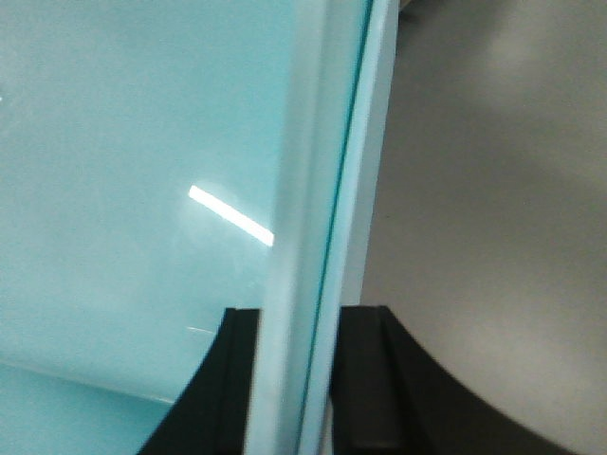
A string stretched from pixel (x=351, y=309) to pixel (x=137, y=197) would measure 139 mm.
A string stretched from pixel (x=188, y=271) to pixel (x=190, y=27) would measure 109 mm.
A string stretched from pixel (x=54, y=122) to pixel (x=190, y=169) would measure 61 mm.
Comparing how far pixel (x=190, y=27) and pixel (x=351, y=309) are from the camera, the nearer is pixel (x=351, y=309).
